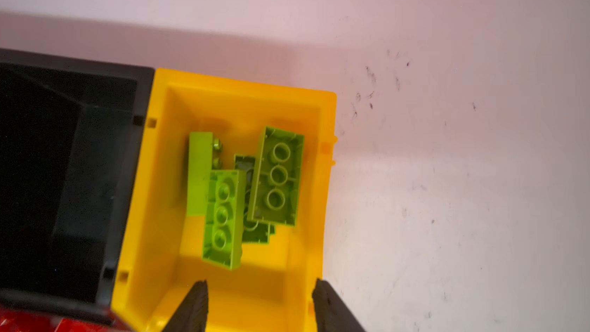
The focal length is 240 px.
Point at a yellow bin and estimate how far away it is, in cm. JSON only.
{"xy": [260, 312], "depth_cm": 19.3}
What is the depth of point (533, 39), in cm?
24.0
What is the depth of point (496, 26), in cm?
24.2
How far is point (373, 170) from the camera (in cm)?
22.5
